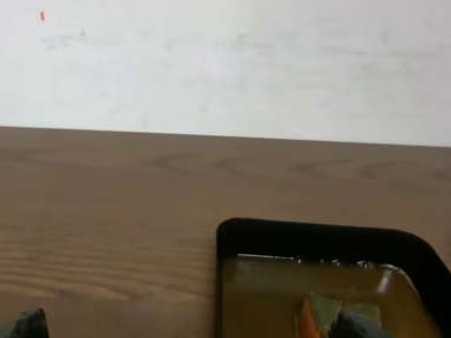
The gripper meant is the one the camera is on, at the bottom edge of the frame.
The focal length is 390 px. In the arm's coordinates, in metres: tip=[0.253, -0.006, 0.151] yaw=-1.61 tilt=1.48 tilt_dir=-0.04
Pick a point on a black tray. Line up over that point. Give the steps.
Black tray: pixel (310, 241)
Spot straight below the gripper: below the image
Offset right in the image ≈ 0.119 m
Offset up in the image ≈ 0.220 m
Image right, in the arm's axes = (cos(yaw), sin(yaw)) = (cos(-1.61), sin(-1.61)) = (-0.039, -0.999)
Image up, in the arm's axes = (-sin(yaw), cos(yaw)) = (0.999, -0.039)
Move = offset right * image right + offset up * image up = 0.119 * (-0.039, -0.999) + 0.220 * (0.999, -0.039) = (0.215, -0.127) m
Target = tip + move = (0.253, -0.006) + (0.215, -0.127) = (0.468, -0.133) m
Distance to move = sqrt(0.215^2 + (-0.127)^2) = 0.250 m
Lined up already (within 0.02 m)? 0.250 >= 0.02, so no
